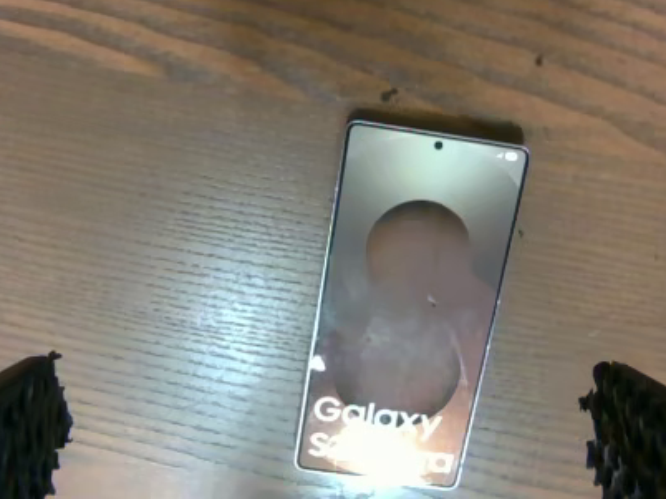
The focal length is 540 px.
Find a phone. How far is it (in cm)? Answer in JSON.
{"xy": [429, 186], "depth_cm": 22.4}
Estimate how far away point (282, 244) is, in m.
0.237
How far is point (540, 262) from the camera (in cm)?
24.2
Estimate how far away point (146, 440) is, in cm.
25.3
